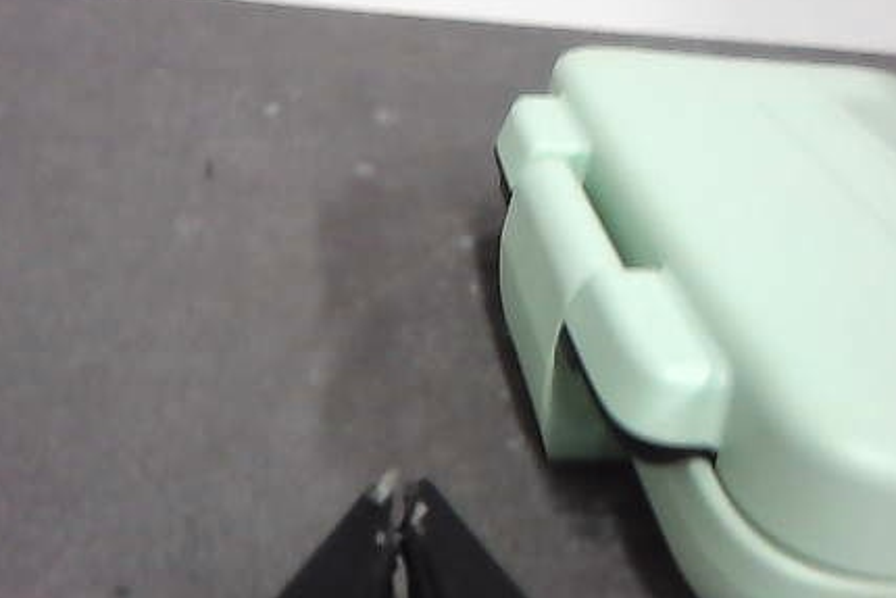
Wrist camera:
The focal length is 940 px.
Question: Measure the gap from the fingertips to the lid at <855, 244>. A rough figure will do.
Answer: 20 centimeters

